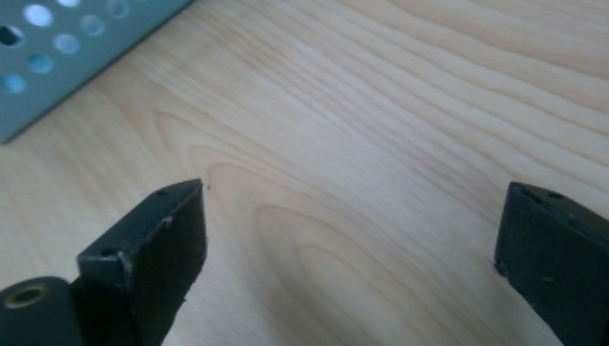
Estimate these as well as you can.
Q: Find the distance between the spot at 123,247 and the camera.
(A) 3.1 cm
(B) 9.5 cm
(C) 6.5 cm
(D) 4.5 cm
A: (C) 6.5 cm
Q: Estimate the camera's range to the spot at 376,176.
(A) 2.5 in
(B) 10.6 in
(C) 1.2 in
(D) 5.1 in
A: (D) 5.1 in
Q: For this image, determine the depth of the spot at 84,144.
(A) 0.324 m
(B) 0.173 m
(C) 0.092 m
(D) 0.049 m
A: (B) 0.173 m
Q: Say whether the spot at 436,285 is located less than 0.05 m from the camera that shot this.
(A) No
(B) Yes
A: (A) No
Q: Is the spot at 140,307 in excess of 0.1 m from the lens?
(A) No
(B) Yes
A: (A) No
